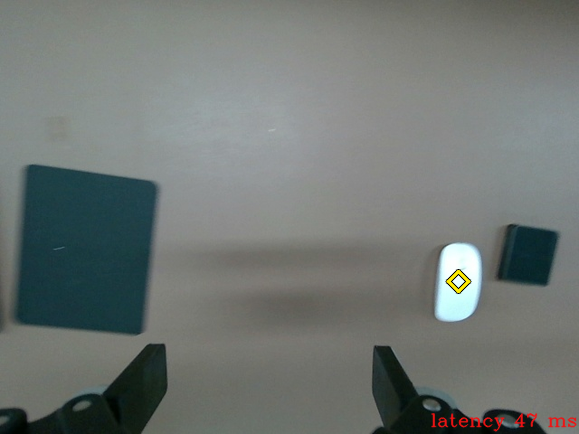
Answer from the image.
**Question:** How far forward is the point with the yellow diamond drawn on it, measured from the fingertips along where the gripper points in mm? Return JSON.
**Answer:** {"answer_mm": 320}

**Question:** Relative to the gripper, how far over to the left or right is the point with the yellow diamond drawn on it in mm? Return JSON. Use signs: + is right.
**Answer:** {"right_mm": 242}

